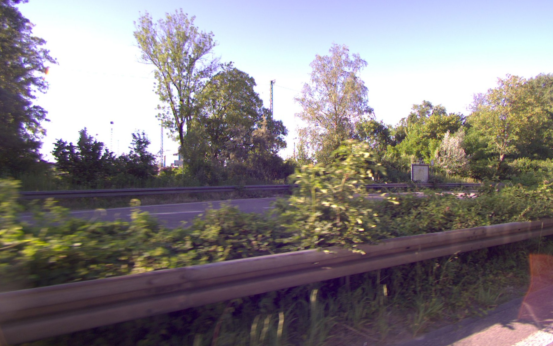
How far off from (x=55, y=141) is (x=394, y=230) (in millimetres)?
17103

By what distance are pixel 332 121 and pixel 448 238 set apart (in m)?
25.7

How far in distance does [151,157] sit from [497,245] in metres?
17.8

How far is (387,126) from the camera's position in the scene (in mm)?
60266

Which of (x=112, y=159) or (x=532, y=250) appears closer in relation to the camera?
(x=532, y=250)

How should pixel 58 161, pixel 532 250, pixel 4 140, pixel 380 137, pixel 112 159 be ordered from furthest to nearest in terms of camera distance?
pixel 380 137 → pixel 4 140 → pixel 112 159 → pixel 58 161 → pixel 532 250

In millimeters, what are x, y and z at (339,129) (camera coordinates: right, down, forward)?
(5606, -3720, 27289)

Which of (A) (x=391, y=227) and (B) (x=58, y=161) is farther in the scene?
(B) (x=58, y=161)

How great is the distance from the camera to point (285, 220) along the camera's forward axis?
3574 mm

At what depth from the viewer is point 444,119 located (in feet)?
161

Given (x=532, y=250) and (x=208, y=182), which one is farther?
(x=208, y=182)

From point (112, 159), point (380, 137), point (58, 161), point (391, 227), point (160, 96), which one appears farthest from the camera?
point (380, 137)

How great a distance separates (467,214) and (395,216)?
97 centimetres

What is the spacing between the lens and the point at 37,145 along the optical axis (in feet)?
71.3

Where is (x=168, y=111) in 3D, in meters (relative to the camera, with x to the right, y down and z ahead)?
(-13.23, -7.26, 38.69)

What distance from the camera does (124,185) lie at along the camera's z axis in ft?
54.1

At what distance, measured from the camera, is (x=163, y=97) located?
35.6 meters

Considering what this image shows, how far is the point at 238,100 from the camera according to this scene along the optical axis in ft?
115

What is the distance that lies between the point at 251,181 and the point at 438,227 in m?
17.7

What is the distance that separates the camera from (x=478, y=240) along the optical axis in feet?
13.8

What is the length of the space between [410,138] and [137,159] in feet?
139

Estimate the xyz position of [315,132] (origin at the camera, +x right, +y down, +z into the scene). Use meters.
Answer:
(3.45, -3.41, 27.37)

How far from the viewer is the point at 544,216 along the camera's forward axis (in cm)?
519
